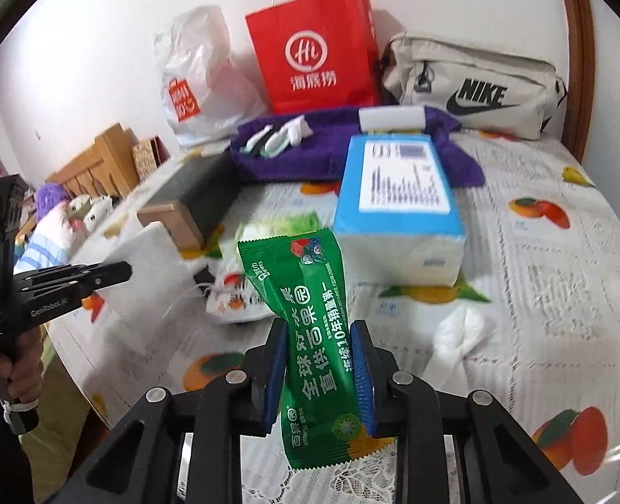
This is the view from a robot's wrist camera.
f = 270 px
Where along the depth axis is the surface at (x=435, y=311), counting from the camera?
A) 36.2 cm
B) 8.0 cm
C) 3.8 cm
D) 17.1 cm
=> D)
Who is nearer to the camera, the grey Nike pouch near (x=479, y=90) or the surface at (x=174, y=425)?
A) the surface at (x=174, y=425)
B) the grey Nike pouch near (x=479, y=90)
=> A)
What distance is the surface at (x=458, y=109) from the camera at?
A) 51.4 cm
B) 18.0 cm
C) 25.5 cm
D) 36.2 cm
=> D)
